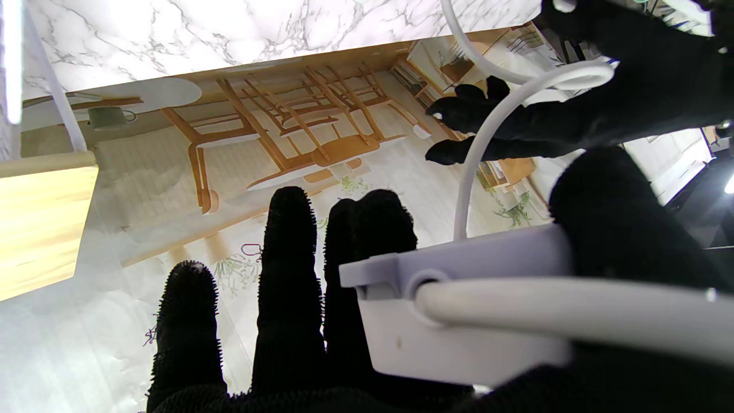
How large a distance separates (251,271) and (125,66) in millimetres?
342

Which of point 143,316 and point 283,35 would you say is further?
point 143,316

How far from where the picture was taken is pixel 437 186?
2.522 ft

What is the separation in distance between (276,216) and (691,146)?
3589 millimetres

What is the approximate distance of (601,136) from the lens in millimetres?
203

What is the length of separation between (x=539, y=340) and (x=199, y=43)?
0.414 meters

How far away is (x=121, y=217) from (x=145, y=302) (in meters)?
0.150

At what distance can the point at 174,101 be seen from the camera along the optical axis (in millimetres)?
668

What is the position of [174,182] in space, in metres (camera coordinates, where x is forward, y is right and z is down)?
(0.567, -0.335, -0.049)

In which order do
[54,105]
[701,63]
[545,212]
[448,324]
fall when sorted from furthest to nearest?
[545,212], [54,105], [701,63], [448,324]

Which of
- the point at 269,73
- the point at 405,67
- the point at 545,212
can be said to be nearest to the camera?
the point at 269,73

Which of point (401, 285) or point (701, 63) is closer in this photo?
point (401, 285)

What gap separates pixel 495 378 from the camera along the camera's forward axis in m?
0.061

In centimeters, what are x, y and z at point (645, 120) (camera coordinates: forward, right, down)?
(19.7, 18.3, -5.7)

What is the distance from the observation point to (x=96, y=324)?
0.450m

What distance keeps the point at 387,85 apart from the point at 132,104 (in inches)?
25.03

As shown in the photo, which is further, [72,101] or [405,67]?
[405,67]

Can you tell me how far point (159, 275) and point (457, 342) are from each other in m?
0.556

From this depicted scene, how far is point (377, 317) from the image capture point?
8.0 cm

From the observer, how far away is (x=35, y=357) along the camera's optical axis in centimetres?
41.5

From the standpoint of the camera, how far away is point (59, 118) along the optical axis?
22.15 inches

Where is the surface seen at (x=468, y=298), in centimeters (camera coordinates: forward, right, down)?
(6.1, 2.1, 1.7)

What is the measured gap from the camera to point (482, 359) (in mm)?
62
